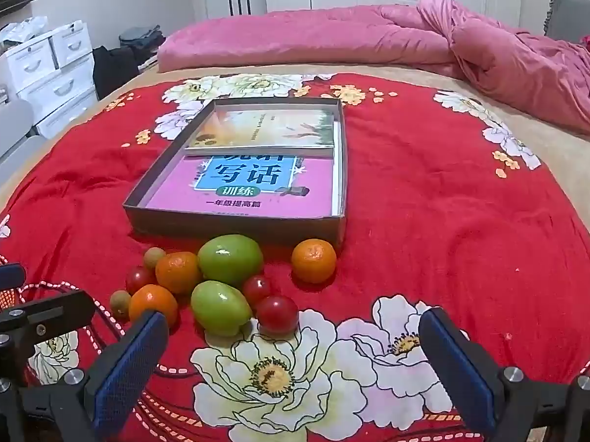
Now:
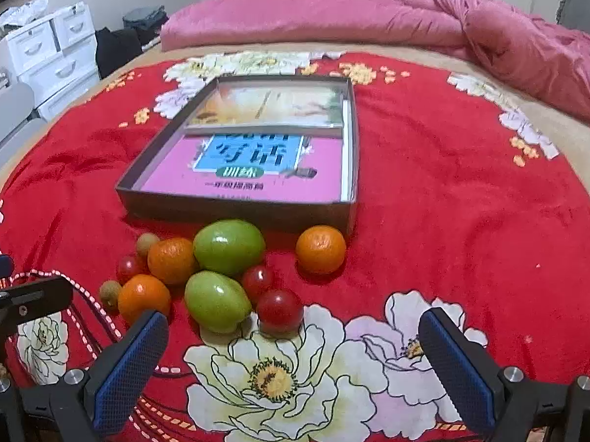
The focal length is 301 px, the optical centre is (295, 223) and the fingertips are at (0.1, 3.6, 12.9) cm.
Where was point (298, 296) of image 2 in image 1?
[294, 302]
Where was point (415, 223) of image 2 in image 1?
[401, 235]
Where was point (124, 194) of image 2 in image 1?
[131, 211]
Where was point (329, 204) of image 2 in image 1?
[321, 219]
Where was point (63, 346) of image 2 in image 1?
[73, 352]
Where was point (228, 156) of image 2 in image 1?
[227, 176]
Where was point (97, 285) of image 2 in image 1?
[108, 295]
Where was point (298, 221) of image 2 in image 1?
[292, 234]
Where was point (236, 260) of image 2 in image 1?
[237, 270]
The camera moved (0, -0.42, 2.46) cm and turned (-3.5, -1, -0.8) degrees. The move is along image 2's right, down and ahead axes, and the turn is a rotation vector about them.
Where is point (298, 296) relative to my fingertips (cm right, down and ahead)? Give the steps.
In image 1: (294, 302)
Lens distortion: small
With the camera's turn undone = (294, 302) rotated by (3.5, 1, 0.8) degrees = (298, 283)
Disparity in y = 283 - 296 = -13 px
Pixels from centre = 283 - 223 = 60 px
Depth = (focal length · move down - pixels from centre · move ahead) / disparity = (301 · (-0.42) - 60 · 2.46) / (-13) = (-126.42 - 147.6) / (-13) = -274.02 / (-13) = 21.1 cm
Right of the camera = (x - centre x) · depth / focal length = (298 - 295) · 21.1 / 301 = 0.2 cm
Down from the camera = (y - centre y) · depth / focal length = (296 - 223) · 21.1 / 301 = 5.1 cm
From the fingertips = (right, down, depth) - fingertips = (0.2, 5.1, 21.1) - (0.1, 3.6, 12.9) = (0.1, 1.5, 8.2) cm
Between the fingers? no
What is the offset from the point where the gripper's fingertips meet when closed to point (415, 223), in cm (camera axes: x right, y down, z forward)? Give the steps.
In image 1: (401, 235)
Lens distortion: small
With the camera's turn undone = (401, 235) rotated by (3.5, 1, 0.8) degrees = (407, 218)
Disparity in x = 407 - 415 = -8 px, too small to triangulate
Depth ≈ 24.7 cm
Right of the camera ≈ 10.4 cm
Down from the camera ≈ 0.0 cm
From the fingertips = (right, down, depth) - fingertips = (10.4, 0.0, 24.7) - (0.1, 3.6, 12.9) = (10.3, -3.6, 11.8) cm
Between the fingers? no
